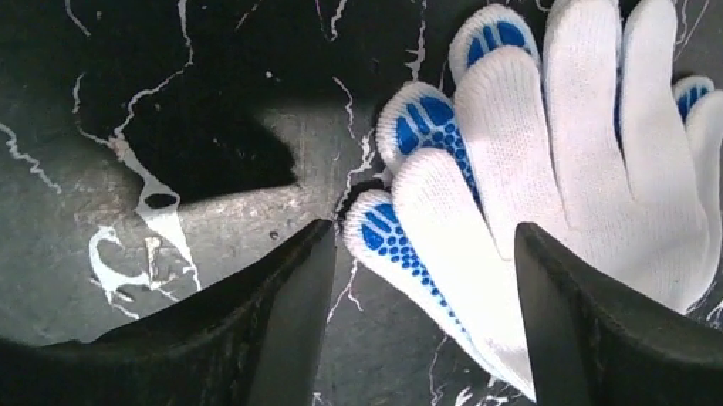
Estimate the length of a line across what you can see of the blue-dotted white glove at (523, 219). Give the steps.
Physical span ≈ 12.2 cm
Endpoints: (430, 315), (671, 70)
Span in pixels = sqrt((671 - 430)^2 + (315 - 70)^2) = 344 px
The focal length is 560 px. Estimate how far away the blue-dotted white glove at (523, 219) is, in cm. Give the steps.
Depth = focal length * physical span / span in pixels = 560 * 12.2 / 344 = 19.9 cm
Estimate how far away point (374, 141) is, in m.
0.168
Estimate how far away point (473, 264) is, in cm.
18.6
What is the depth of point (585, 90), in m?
0.182
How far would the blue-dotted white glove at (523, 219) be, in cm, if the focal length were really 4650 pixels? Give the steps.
Depth = focal length * physical span / span in pixels = 4650 * 12.2 / 344 = 164.9 cm
